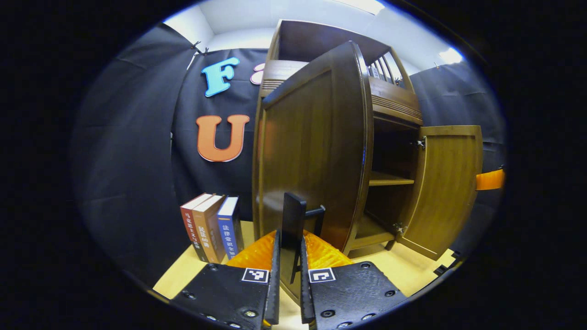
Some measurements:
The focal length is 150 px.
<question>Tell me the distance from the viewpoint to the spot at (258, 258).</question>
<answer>The spot at (258, 258) is at a depth of 8.4 centimeters.</answer>
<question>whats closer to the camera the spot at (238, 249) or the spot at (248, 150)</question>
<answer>Looking at the spot at (238, 249) and the spot at (248, 150), what sits nearer the lens is the spot at (238, 249).</answer>
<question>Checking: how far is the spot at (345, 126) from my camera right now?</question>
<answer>The distance from the camera to the spot at (345, 126) is 13.6 centimeters.</answer>
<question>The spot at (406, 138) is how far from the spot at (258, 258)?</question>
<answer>Straight-line distance, the spot at (258, 258) to the spot at (406, 138): 61.0 centimeters.</answer>
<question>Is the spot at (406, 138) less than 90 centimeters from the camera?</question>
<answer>Yep.</answer>
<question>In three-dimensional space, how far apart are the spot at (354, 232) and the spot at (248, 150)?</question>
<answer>The distance from the spot at (354, 232) to the spot at (248, 150) is 71.3 centimeters.</answer>
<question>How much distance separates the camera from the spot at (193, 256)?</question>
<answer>Seen from the camera, the spot at (193, 256) lies at a depth of 35.8 centimeters.</answer>
